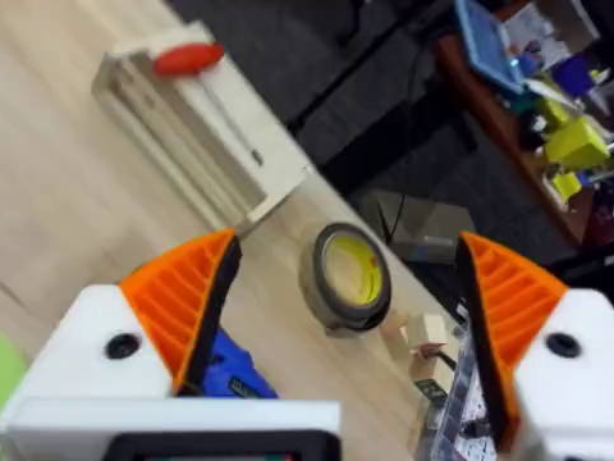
Q: Depth-wise, the spot at pixel <392, 103> or the spot at pixel <280, 204>: which comes first?
A: The spot at pixel <280, 204> is the nearer one.
Q: Depth estimate for the spot at pixel <96, 438>, please. [meters]
A: I'd say 0.10 meters.
Q: What distance is the spot at pixel <441, 236> from the camera at (meters)?
A: Roughly 2.01 meters.
Q: Can you see whether the spot at pixel <513, 187> or the spot at pixel <531, 30> is farther from the camera?
A: My answer is the spot at pixel <513, 187>.
Q: From this vantage point, how far off is the spot at pixel <351, 126> (meters)?
A: It's roughly 2.15 meters from the lens.
Q: What is the distance between the spot at pixel <280, 204> and the spot at pixel <351, 126>, measured point to point (meters)?
A: About 1.73 meters.
